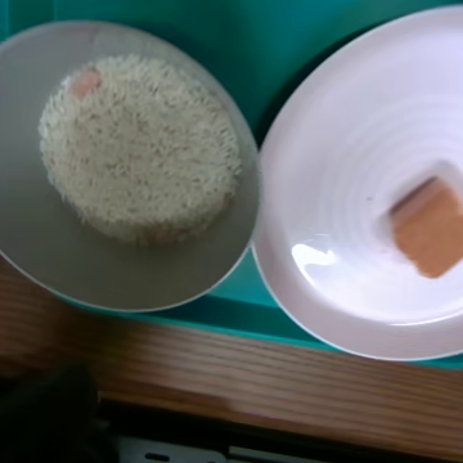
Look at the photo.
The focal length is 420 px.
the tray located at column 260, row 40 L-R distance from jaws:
left: 1.4 cm
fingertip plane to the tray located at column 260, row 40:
13.3 cm
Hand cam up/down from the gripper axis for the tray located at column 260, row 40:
up
